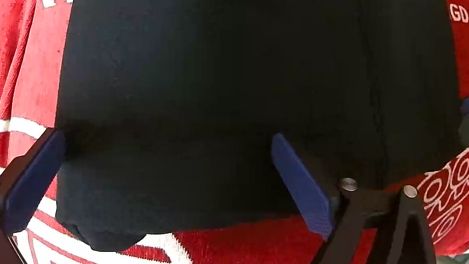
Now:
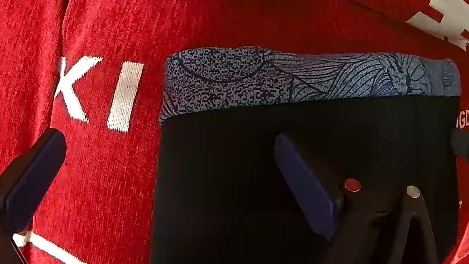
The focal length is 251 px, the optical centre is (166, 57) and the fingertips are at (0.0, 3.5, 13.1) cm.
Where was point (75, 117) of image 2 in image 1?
[48, 6]
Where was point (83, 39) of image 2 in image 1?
out of view
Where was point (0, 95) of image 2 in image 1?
out of view
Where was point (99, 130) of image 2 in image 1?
[61, 5]
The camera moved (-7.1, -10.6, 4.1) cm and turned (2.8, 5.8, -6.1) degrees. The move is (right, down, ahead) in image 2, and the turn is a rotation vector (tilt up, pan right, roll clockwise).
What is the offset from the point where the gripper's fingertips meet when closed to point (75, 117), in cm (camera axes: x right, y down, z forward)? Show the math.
Same point in image 1: (48, 6)
Lens distortion: too large to triangulate
Depth by eye ≈ 18.7 cm
Right of the camera ≈ -7.2 cm
Down from the camera ≈ 4.8 cm
Offset = (right, down, depth) − fingertips = (-7.2, 4.8, 18.7) − (0.0, 3.5, 13.1) = (-7.2, 1.3, 5.6) cm
Would closing now pinch that exact spot? no
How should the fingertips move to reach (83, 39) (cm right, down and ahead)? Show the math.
Same point in image 1: out of view, so can't triangulate
Depth by eye ≈ 21.2 cm
Right of the camera ≈ -7.3 cm
Down from the camera ≈ -1.6 cm
Offset = (right, down, depth) − fingertips = (-7.3, -1.6, 21.2) − (0.0, 3.5, 13.1) = (-7.3, -5.1, 8.1) cm
Would closing now pinch that exact spot? no
